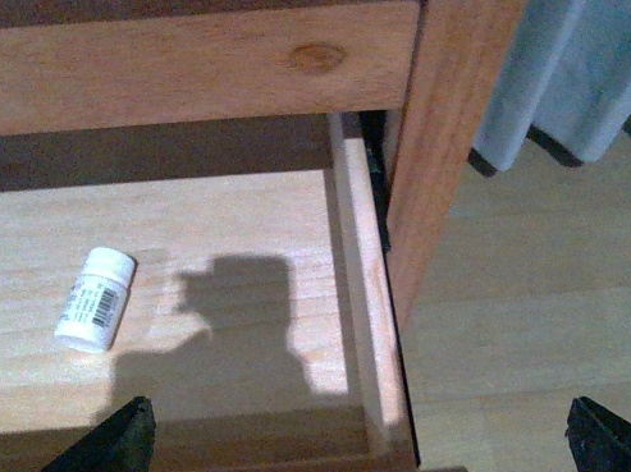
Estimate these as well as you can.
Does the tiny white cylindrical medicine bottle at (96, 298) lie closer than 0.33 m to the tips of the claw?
Yes
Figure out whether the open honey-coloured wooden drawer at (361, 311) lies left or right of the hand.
Right
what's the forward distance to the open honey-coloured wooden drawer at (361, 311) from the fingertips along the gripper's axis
13.8 cm
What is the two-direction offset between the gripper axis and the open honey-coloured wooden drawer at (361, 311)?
Right: 1.4 cm, then down: 5.9 cm
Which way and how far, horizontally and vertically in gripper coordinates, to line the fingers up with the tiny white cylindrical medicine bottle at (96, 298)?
Left: 13.1 cm, then down: 7.0 cm
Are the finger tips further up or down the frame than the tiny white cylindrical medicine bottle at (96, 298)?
Down
